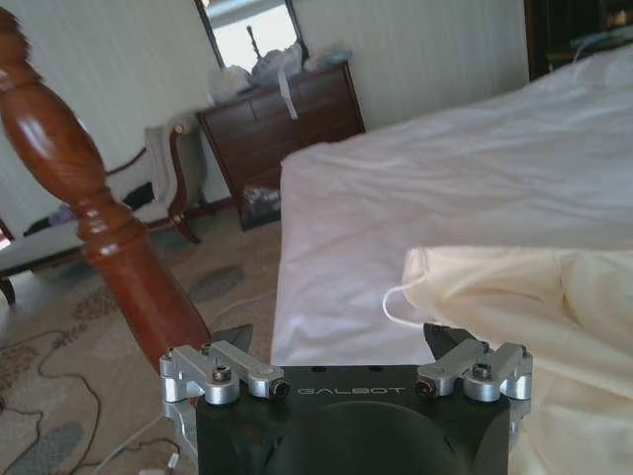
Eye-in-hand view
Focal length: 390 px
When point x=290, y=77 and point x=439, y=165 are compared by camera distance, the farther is point x=290, y=77.
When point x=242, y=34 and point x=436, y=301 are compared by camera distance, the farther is point x=242, y=34.
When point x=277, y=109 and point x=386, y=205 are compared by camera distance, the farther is point x=277, y=109.
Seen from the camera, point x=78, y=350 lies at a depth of 2.0 m.
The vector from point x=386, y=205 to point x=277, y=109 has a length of 2.3 m.
